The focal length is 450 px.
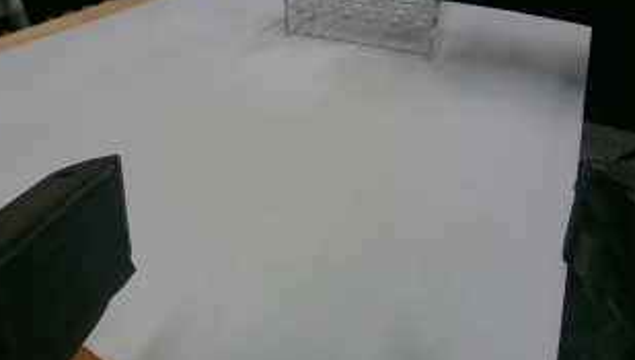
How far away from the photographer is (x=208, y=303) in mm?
202

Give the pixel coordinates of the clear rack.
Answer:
[372,11]

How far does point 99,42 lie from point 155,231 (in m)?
0.29

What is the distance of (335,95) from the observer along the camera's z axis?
1.186 ft

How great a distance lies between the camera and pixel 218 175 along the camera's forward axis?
275 mm

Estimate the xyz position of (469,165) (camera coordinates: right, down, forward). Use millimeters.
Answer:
(98, -10, 291)

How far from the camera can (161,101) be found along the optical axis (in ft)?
1.13

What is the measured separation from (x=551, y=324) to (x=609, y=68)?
1201mm

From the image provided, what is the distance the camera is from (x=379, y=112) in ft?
1.13

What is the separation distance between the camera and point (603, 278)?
81mm

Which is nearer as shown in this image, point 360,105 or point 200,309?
point 200,309

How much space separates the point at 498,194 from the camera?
0.878 feet

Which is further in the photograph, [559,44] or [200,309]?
[559,44]

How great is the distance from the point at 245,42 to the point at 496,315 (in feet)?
1.15

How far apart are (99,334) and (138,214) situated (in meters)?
0.07

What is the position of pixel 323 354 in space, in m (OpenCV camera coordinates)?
(0.002, 0.071, 0.185)

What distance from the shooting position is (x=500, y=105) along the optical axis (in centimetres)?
35.5

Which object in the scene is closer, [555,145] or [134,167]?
[134,167]
